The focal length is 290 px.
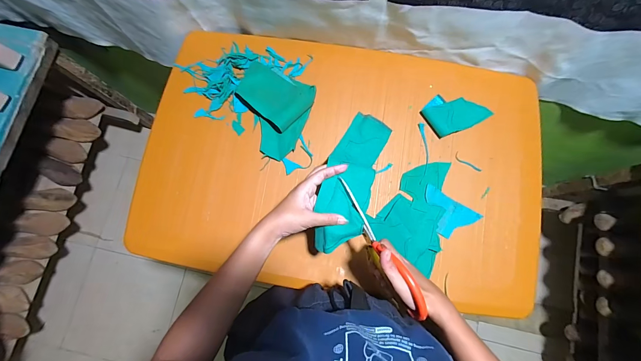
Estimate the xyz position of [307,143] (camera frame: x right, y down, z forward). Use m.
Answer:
(-0.024, -0.071, 0.568)

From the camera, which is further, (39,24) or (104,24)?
(39,24)

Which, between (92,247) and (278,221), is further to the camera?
(92,247)

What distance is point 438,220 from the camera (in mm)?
530

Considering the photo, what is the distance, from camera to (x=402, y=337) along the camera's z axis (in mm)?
290

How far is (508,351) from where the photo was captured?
115.6 cm

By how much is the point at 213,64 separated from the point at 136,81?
2.275 feet

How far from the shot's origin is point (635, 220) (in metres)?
0.701

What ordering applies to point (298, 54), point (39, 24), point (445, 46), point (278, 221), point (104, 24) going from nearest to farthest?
point (278, 221)
point (445, 46)
point (298, 54)
point (104, 24)
point (39, 24)

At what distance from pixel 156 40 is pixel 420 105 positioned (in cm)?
57.8

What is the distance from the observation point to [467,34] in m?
0.520

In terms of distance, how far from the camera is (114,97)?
1.026 meters

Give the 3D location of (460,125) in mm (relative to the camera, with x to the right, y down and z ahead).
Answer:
(267, -105, 558)

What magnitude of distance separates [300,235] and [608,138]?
827 millimetres

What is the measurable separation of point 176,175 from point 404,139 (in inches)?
17.15

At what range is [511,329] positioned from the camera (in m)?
1.167

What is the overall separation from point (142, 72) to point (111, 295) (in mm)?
902

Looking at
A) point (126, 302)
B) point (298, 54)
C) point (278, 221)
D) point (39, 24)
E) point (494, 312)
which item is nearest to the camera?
point (278, 221)

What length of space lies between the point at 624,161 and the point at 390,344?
91.0 centimetres

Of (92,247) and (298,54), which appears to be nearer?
(298,54)

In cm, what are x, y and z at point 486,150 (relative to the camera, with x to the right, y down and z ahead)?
(31.9, -5.7, 56.0)

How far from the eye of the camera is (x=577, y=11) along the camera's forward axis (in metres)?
0.425

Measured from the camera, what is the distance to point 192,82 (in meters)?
0.596
